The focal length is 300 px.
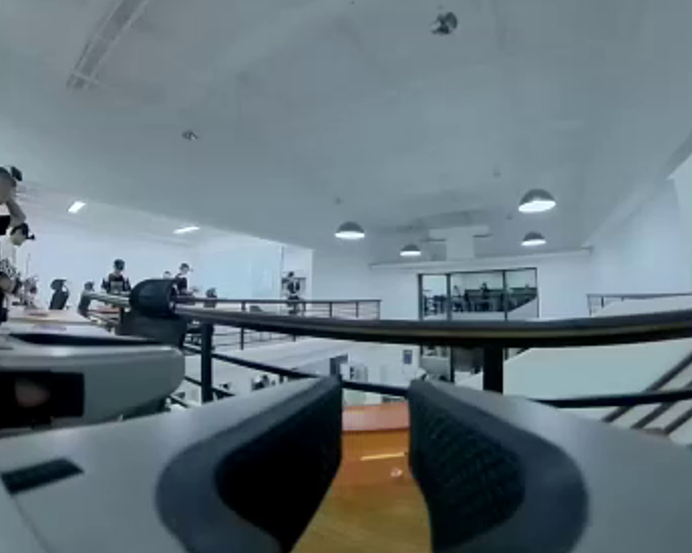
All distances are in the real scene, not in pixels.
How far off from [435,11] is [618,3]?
5.201 feet

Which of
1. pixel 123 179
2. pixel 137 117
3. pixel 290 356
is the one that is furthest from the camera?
pixel 290 356

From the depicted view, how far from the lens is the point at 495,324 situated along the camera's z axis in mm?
752

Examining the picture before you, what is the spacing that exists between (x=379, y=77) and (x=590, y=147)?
9.823 ft

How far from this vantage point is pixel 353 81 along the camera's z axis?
8.671 ft

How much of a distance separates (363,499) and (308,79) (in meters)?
3.21

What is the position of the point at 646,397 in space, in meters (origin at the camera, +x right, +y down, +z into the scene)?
(0.735, 0.338, 0.533)

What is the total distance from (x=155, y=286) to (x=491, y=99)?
3344 mm

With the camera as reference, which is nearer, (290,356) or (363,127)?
(363,127)

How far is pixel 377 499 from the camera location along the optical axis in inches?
18.78

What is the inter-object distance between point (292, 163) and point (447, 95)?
7.554ft

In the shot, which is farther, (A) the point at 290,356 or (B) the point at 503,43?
(A) the point at 290,356

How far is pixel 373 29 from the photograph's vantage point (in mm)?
2031

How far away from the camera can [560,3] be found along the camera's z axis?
1.44 m

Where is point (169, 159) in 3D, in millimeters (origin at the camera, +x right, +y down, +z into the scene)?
(-2317, -1433, 3539)

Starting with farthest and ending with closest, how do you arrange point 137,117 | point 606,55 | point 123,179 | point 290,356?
point 290,356 > point 123,179 > point 137,117 > point 606,55

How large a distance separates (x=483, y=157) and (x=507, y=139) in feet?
1.51

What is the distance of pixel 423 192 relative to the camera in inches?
180.71

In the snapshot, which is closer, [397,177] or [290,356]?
[397,177]

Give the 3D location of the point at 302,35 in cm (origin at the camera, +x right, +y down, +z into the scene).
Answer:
(-43.5, -204.0, 213.1)

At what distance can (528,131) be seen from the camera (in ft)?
9.84

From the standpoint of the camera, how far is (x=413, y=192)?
4613 mm

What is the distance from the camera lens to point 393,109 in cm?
298.9
